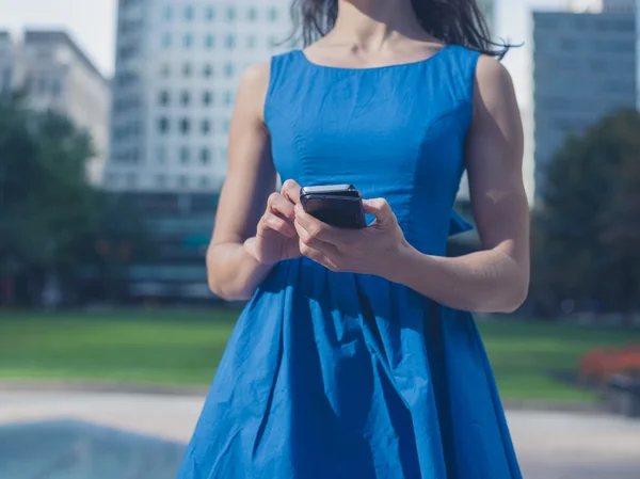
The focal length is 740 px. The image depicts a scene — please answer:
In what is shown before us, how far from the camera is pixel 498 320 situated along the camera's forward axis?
1802 inches

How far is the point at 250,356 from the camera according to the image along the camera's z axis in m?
1.32

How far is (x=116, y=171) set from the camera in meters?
63.8

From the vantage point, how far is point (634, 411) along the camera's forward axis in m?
9.31

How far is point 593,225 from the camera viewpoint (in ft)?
113

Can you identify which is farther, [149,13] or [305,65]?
[149,13]

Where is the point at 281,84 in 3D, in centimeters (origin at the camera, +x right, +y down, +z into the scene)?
(-8, -31, 147)

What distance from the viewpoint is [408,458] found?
1213mm

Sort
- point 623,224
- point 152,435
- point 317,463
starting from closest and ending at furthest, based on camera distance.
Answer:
point 317,463, point 152,435, point 623,224

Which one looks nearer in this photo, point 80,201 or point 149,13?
point 80,201

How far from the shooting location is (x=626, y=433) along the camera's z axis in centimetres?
811

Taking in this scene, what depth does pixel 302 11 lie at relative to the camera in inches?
77.4

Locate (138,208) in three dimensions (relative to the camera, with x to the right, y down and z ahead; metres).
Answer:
(-13.68, -2.33, 55.31)

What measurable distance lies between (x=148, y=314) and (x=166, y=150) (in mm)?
26103

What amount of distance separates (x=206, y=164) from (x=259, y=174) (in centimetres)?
6233

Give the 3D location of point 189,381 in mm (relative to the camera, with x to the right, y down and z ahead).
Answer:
(-2043, 2218, 11492)

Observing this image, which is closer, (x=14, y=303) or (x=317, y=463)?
(x=317, y=463)

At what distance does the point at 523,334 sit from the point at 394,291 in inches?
1048

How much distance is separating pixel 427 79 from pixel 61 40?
71885 mm

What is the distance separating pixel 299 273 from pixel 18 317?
3556 centimetres

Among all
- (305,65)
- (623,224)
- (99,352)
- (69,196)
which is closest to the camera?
(305,65)

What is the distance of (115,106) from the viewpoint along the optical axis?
2584 inches

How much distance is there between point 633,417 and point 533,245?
32224 millimetres
